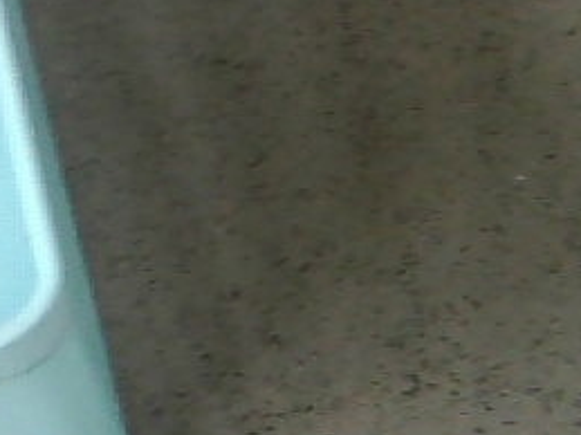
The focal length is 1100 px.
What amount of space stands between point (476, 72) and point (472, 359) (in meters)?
0.12

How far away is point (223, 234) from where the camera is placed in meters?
0.36

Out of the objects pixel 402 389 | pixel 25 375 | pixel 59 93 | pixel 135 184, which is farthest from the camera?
pixel 59 93

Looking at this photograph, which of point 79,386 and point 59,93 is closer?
point 79,386

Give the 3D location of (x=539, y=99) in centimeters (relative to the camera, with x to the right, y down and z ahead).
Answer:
(8.6, -4.1, 37.3)

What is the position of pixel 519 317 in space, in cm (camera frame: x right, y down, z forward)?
(6.8, 3.0, 32.4)

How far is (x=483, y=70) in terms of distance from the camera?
38.6cm

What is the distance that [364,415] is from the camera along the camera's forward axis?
0.31 m

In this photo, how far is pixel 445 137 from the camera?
370 millimetres

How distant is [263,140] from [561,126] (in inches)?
4.02

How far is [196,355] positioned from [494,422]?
9.2 centimetres

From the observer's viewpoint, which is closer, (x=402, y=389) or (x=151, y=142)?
(x=402, y=389)

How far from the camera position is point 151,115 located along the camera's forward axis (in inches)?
15.64

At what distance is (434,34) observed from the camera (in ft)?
1.31

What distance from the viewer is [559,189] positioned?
13.75 inches

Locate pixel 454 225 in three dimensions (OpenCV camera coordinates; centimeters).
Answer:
(5.2, 0.2, 34.8)

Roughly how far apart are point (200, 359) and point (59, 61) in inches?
5.72

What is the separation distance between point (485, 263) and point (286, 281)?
63 millimetres

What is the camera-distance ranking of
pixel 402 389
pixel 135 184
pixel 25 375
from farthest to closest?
pixel 135 184 → pixel 402 389 → pixel 25 375

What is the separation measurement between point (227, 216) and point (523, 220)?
97 mm

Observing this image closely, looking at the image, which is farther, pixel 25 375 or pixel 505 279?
pixel 505 279

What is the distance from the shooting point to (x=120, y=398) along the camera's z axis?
330 mm

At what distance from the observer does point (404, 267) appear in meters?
0.34
